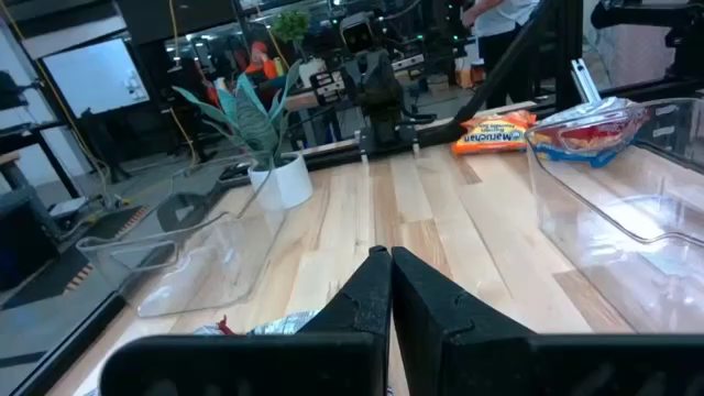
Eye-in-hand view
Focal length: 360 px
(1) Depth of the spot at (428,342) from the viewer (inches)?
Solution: 2.7 in
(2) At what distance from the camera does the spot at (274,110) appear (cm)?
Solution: 58.1 cm
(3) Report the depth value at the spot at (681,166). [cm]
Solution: 44.9 cm
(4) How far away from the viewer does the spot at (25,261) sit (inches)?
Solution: 98.9 in
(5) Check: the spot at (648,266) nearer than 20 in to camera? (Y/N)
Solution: Y
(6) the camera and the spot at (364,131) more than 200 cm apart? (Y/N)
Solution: N
